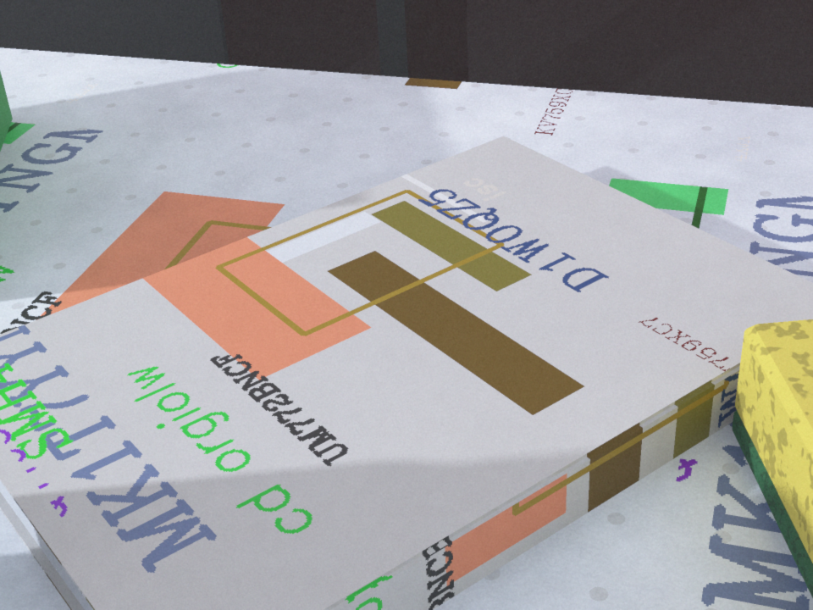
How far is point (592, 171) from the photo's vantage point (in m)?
0.395

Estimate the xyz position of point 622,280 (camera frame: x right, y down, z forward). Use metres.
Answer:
(0.056, -0.006, 0.308)

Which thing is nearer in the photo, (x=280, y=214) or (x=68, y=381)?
(x=68, y=381)

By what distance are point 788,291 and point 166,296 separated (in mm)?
161

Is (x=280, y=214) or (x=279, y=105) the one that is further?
(x=279, y=105)

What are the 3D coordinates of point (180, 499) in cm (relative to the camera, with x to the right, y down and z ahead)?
(-4.7, 4.0, 24.6)

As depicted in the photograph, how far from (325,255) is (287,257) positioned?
0.011 metres

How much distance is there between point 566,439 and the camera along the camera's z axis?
0.840 ft

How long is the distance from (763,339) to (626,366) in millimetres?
33

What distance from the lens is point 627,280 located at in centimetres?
30.8

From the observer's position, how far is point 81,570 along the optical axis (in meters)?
0.231

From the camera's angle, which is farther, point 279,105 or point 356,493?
point 279,105

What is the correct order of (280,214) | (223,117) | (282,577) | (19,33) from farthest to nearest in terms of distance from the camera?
(19,33)
(223,117)
(280,214)
(282,577)

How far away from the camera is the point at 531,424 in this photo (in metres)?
0.261

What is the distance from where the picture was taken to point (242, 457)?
10.09 inches

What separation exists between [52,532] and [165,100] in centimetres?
25.8

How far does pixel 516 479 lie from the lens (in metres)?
0.246

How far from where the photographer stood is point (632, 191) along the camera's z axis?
38.2 cm

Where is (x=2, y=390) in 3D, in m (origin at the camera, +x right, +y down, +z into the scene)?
(-0.096, 0.020, 0.281)

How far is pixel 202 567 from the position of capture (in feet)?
0.753

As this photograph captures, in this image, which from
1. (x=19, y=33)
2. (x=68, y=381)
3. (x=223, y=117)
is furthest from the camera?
(x=19, y=33)

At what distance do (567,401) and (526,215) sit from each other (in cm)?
8.6

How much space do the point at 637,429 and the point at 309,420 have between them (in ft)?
0.238
